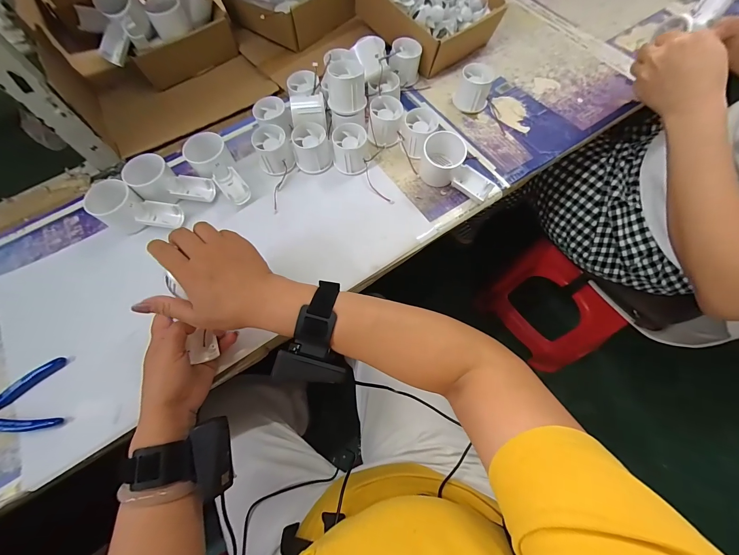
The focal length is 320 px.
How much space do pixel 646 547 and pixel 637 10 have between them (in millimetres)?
933

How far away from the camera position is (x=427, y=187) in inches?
19.00

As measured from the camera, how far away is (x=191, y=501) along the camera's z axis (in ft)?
1.003

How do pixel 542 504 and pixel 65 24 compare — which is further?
pixel 65 24

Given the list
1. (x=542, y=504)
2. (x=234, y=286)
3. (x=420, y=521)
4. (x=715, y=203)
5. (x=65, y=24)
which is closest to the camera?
(x=542, y=504)

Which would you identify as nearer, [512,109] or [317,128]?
[317,128]

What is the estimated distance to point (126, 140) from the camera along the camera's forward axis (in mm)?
543

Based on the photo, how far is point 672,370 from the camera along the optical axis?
94.9cm

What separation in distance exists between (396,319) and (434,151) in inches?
11.49

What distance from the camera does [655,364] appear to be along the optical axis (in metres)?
0.968

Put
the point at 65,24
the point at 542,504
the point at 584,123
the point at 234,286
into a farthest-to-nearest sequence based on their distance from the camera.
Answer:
the point at 65,24, the point at 584,123, the point at 234,286, the point at 542,504

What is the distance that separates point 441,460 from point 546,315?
82.1 centimetres

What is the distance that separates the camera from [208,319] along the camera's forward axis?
0.302 m

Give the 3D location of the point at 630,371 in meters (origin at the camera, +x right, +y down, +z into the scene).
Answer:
(0.821, 0.294, 0.995)

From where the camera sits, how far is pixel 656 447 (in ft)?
3.115

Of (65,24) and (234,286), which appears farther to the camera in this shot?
(65,24)

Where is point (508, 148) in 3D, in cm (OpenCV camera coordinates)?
(22.3, -20.5, 50.6)

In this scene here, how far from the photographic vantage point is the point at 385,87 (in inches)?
20.06

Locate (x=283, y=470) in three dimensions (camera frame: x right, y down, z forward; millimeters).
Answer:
(-137, 307, 504)

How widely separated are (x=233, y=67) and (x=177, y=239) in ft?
1.652

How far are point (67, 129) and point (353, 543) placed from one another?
2.097ft

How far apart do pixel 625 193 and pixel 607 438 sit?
84.6 centimetres

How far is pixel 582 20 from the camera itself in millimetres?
637
